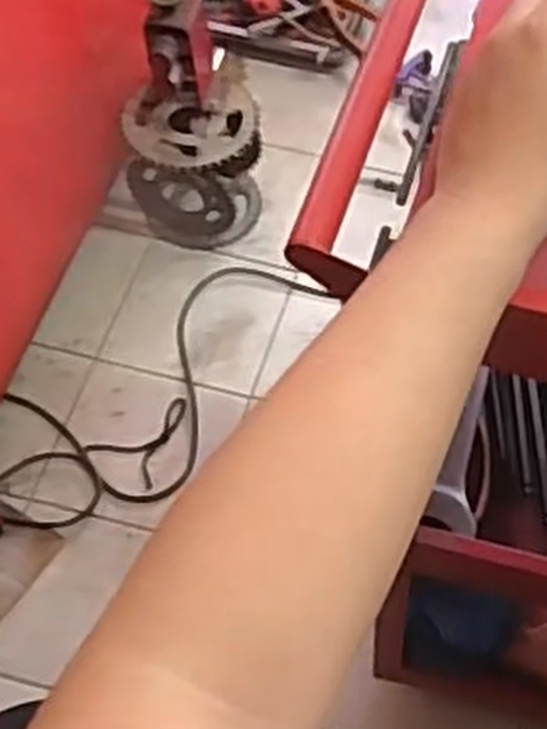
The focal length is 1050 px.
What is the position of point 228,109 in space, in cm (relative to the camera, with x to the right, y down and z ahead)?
(-5.3, -32.1, 140.4)

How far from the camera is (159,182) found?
1410mm

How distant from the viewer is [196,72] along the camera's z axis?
1.367 meters

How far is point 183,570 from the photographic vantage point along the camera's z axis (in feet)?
1.137

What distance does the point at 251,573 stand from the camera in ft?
1.141

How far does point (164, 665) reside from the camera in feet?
1.092

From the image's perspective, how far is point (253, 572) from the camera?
348mm

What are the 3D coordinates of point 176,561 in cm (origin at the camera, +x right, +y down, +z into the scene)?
(-3.2, 6.6, 35.0)

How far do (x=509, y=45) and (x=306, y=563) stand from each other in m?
0.265

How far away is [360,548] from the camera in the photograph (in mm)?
380

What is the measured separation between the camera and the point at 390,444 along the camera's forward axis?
1.327 feet

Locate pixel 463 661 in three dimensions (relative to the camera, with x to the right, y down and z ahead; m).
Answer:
(0.182, 0.286, 0.977)

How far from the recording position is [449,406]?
1.426 feet

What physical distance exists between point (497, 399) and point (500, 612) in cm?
24.1
